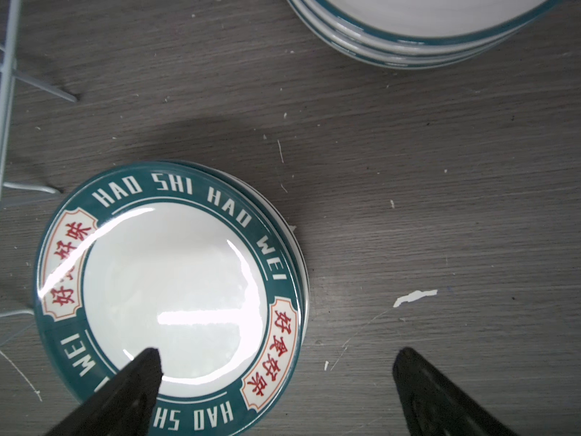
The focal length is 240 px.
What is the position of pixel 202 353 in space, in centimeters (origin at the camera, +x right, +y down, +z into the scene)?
(-6.1, 8.8, 16.6)

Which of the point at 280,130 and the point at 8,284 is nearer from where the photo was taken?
the point at 280,130

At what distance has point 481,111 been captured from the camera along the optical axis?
0.174m

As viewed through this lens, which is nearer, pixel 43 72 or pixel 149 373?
pixel 149 373

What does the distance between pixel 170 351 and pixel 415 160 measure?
21.6cm

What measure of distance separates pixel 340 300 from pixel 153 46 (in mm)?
232

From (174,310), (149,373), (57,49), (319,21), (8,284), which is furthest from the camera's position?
(8,284)

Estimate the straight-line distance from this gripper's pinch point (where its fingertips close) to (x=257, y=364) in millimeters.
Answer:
78

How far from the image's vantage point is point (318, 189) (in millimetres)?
187

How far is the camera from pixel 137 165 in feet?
0.456

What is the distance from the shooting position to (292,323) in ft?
0.485

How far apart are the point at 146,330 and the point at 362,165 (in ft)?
0.620

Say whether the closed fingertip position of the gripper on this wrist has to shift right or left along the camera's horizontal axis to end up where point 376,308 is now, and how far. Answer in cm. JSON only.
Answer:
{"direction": "right", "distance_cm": 7.1}

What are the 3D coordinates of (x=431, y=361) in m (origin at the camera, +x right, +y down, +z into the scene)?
(0.112, 0.107, 0.198)

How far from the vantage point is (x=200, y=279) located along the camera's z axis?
159 millimetres

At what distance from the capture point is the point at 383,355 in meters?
0.201

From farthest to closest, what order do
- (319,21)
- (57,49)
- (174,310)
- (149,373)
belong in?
(57,49), (174,310), (319,21), (149,373)

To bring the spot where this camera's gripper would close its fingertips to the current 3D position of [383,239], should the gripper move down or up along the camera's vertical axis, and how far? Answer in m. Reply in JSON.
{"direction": "up", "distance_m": 0.036}

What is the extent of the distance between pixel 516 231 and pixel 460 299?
0.060 metres

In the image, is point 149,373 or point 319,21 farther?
point 319,21

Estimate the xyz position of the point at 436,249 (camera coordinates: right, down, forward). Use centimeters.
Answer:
(10.9, 2.2, 18.7)

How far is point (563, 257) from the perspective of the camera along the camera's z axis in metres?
0.182

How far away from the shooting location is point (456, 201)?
0.182 m

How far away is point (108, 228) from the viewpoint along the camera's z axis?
15.2cm

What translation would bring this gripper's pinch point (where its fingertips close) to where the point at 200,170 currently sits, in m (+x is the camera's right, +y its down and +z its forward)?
(-0.050, -0.078, 0.047)

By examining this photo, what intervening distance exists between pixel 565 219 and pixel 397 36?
171 millimetres
